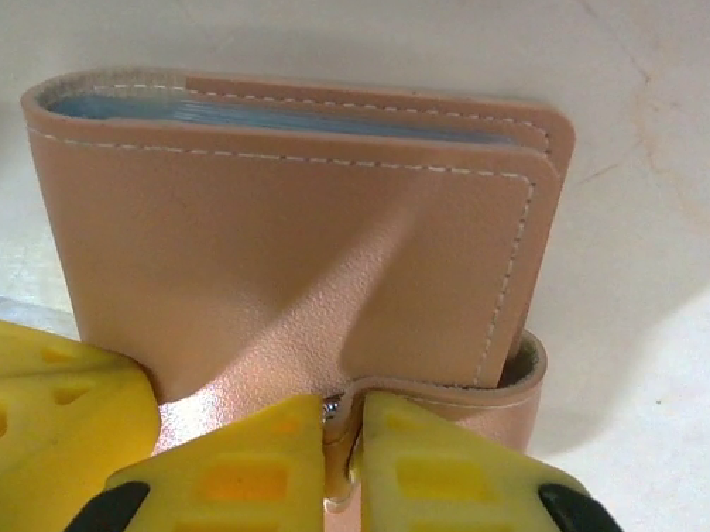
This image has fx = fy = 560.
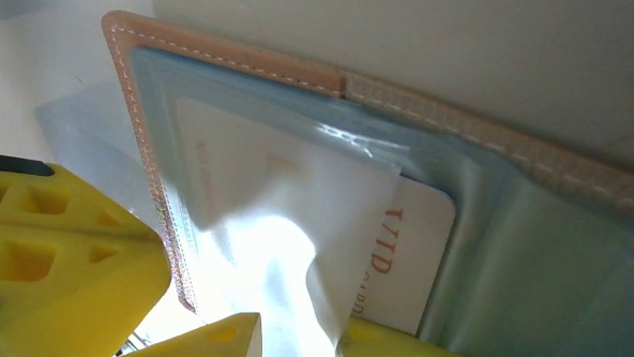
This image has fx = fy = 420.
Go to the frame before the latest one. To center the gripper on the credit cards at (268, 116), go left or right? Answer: Left.
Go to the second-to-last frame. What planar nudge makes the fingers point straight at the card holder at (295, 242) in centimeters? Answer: 0.7 cm left and 3.5 cm up.
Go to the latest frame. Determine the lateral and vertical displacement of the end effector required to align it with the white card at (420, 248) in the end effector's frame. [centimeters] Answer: 2.0 cm right and 3.3 cm up.
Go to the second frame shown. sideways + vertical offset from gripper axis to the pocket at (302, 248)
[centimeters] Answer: 0.1 cm right and 2.1 cm up.
